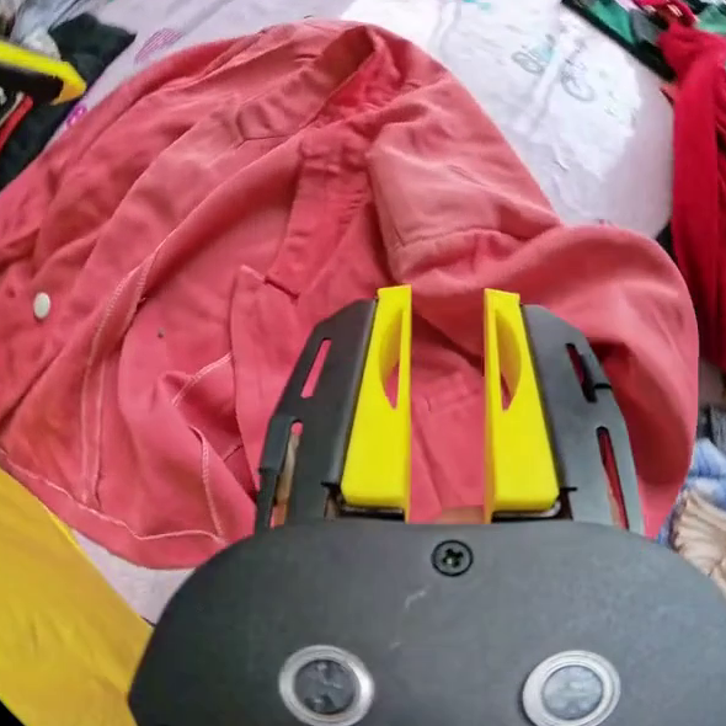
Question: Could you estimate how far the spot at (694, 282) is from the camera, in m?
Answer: 0.216 m or so.

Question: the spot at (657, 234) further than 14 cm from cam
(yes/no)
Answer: yes

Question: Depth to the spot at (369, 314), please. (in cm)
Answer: I'd estimate 10.3 cm.

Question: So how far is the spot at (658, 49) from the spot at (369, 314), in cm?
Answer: 63.6 cm or so.

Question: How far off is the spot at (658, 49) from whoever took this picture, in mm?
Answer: Roughly 237 mm.

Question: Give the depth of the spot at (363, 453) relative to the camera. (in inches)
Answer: Looks like 2.9 in.

